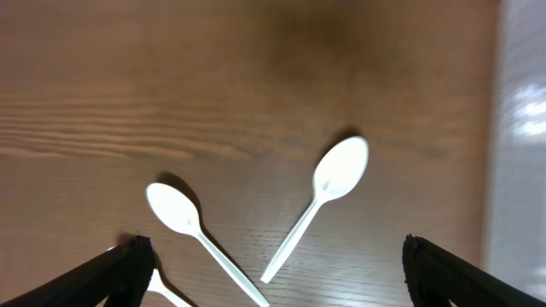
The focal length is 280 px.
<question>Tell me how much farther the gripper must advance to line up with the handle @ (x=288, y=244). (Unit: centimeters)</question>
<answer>13.4 centimeters</answer>
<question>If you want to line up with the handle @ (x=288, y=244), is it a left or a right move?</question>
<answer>right</answer>
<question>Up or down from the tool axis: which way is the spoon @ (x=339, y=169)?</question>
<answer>down</answer>
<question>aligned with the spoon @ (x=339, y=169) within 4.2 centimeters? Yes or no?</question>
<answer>no</answer>
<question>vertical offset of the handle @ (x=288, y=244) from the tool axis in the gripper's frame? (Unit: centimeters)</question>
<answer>12.7 centimeters down</answer>
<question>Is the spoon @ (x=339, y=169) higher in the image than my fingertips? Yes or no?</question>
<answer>yes</answer>
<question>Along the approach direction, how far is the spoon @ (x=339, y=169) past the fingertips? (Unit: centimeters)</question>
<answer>14.8 centimeters</answer>
